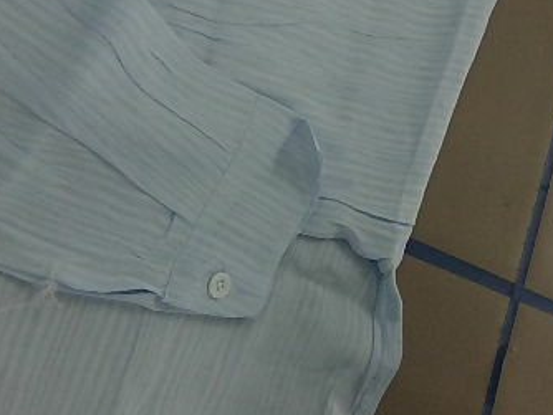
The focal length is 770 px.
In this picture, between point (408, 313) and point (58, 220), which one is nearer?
point (58, 220)

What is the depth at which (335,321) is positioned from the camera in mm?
418

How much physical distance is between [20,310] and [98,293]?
0.03 m

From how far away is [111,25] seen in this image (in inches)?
13.07

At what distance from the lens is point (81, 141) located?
0.33 metres

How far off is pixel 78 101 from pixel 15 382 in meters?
0.12

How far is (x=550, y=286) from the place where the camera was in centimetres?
53.6

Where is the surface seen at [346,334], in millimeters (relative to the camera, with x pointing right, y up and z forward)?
(38, -69, 422)

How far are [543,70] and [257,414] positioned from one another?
300 millimetres

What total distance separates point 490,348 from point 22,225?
314 mm

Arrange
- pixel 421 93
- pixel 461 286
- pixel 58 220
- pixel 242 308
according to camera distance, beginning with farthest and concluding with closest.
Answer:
pixel 461 286 > pixel 421 93 > pixel 242 308 > pixel 58 220

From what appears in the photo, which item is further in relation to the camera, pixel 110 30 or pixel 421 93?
pixel 421 93

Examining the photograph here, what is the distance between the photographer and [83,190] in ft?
1.09

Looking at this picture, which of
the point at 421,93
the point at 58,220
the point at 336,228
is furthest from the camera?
the point at 421,93

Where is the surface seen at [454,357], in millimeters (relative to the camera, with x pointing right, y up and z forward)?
(111, -94, 482)

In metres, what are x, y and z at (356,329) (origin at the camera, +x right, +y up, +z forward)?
(0.044, -0.067, 0.425)

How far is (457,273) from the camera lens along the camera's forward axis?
1.569 feet

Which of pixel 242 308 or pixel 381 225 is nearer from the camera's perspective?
pixel 242 308

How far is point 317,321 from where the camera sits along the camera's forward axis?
41.1 centimetres

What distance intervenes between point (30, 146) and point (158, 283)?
8.2 cm

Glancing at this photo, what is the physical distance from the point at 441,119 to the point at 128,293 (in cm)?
20.6

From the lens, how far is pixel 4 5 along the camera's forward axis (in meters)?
0.31

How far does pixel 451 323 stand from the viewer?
47.9 cm
